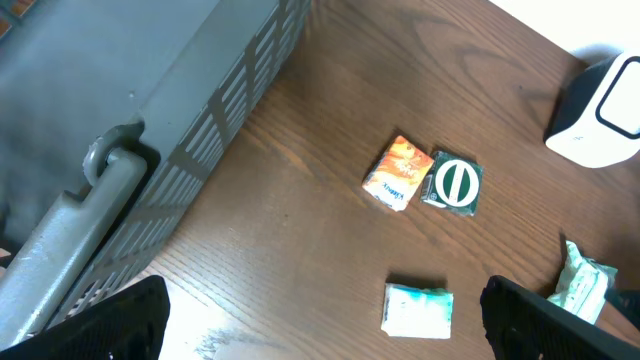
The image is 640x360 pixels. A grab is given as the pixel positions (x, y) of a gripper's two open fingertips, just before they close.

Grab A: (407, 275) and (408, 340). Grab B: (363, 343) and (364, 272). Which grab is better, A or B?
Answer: A

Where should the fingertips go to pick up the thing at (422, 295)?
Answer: [[408, 340], [412, 276]]

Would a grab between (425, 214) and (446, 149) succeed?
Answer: Yes

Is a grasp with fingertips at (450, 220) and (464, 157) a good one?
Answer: No

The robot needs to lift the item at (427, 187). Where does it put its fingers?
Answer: [[413, 207], [429, 143]]

